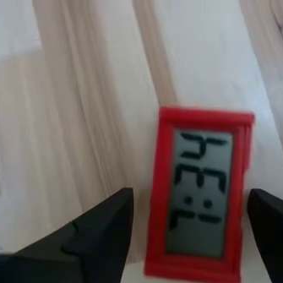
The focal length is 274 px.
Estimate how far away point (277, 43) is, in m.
0.103
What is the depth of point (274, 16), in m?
0.103
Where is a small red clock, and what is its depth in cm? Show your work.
Pixel: (201, 194)
Endpoints: (191, 282), (206, 110)
Span in pixels = √((206 − 191)² + (282 − 110)²) = 173 px
Physical span ≈ 6.1 cm
Distance from the camera = focal length × physical span / span in pixels = 274 × 6.1 / 173 = 9.7 cm
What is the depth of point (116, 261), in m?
0.082
